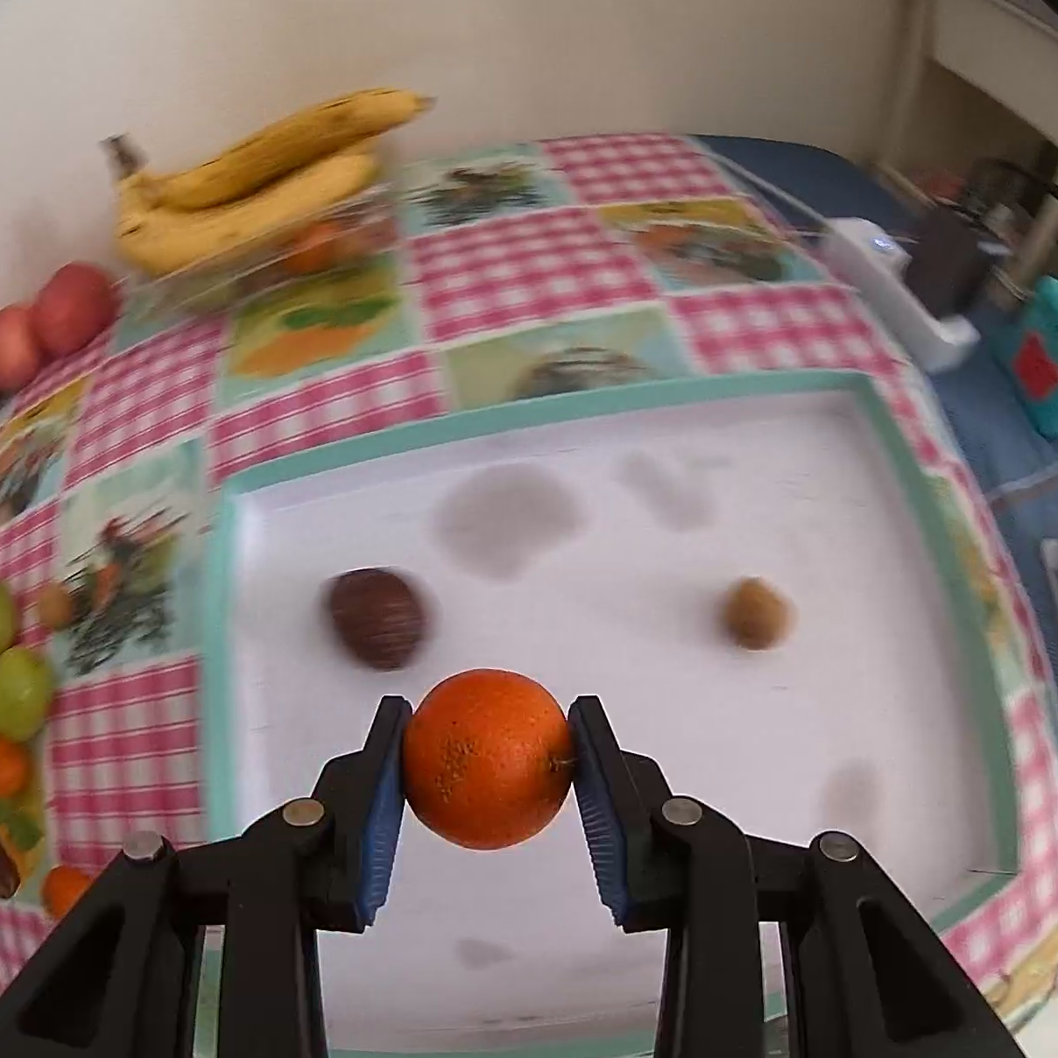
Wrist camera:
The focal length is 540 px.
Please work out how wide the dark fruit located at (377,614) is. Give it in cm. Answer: Somewhere near 3.1 centimeters.
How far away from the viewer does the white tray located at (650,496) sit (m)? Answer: Estimated at 0.208 meters.
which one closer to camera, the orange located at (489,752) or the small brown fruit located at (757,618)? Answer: The orange is closer to the camera.
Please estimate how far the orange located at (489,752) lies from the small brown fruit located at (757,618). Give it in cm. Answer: They're about 11.5 centimeters apart.
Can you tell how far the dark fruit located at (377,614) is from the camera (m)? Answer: The dark fruit located at (377,614) sits about 0.176 meters away.
